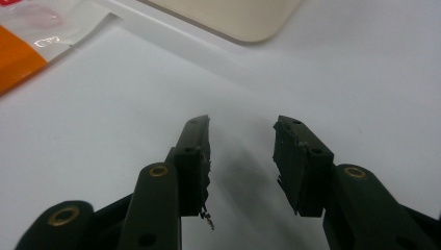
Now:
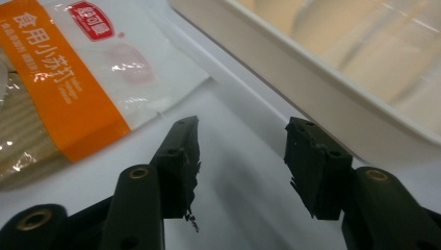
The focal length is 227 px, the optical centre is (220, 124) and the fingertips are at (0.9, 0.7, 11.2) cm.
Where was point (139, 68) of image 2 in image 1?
[50, 19]
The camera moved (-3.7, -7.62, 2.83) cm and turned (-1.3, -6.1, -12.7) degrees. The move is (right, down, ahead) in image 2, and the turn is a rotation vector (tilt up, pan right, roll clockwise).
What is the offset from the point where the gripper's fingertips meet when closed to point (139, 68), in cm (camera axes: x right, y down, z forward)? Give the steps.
In image 1: (50, 19)
Lens distortion: small
Without the rotation = (50, 19) rotated by (1.3, 6.1, 12.7) degrees = (109, -11)
Disparity in y = -11 - 68 = -79 px
Pixels from centre = -11 - 124 = -135 px
Depth = (focal length * move down - pixels from centre * move ahead) / disparity = (227 * (-7.62) - (-135) * 2.83) / (-79) = (-1729.74 - (-382.05)) / (-79) = -1347.69 / (-79) = 17.1 cm
Right of the camera = (x - centre x) * depth / focal length = (139 - 220) * 17.1 / 227 = -6.1 cm
Down from the camera = (y - centre y) * depth / focal length = (68 - 124) * 17.1 / 227 = -4.2 cm
Offset = (right, down, depth) - fingertips = (-6.1, -4.2, 17.1) - (0.9, 0.7, 11.2) = (-7.0, -4.9, 5.9) cm
If I closed now, would that point be between the fingertips? no
